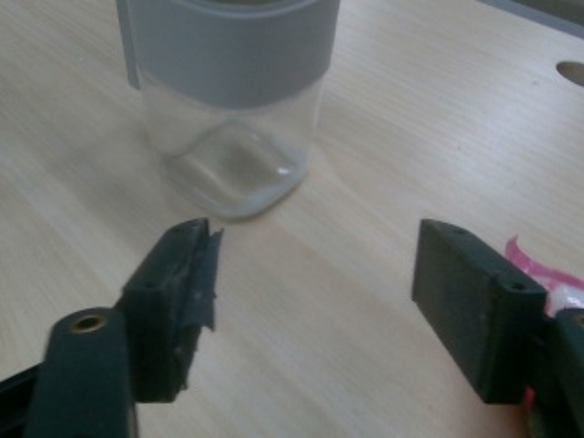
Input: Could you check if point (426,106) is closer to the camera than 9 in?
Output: No.
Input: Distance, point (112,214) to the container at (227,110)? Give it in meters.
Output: 0.090
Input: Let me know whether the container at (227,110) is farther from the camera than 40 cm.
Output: No.
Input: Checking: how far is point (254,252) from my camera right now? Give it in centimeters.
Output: 19.2
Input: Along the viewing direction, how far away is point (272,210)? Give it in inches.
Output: 8.3
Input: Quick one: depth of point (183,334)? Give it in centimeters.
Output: 7.4
